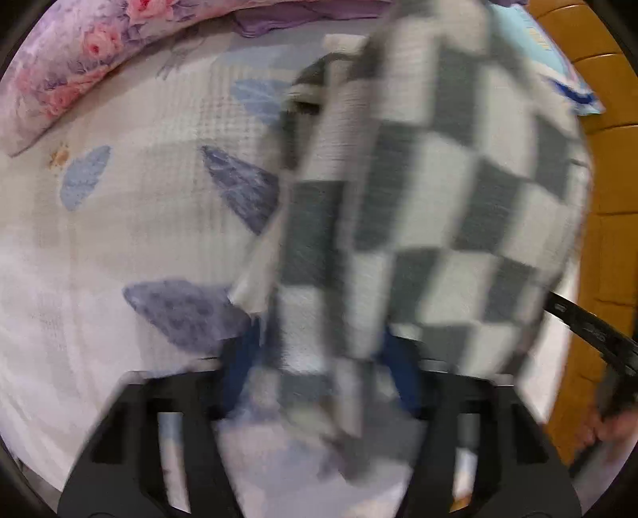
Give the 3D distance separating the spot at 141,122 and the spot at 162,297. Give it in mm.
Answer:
around 135 mm
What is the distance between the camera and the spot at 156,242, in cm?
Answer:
around 13.8 cm
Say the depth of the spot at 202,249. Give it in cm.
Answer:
around 14.6 cm
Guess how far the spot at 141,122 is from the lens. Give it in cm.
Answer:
around 13.0 cm
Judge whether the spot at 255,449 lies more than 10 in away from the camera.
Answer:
no
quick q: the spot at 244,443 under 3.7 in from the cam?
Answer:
no
